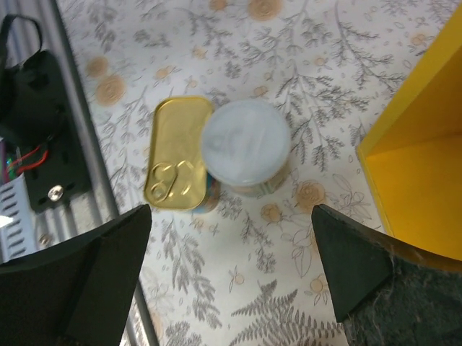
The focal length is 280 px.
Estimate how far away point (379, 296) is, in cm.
8.2
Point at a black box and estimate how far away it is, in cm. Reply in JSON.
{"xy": [36, 122], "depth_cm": 28.7}
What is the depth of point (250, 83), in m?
0.297
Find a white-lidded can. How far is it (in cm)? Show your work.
Position in the image: (245, 148)
Edges: (201, 147), (290, 147)
Span in the image = 290 − 201 = 89 px
Physical span ≈ 6.7 cm
Distance from the camera = focal length × physical span ÷ span in the image = 280 × 6.7 ÷ 89 = 21.1 cm
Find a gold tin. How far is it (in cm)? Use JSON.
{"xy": [177, 155], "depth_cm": 23.9}
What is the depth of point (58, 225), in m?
0.299
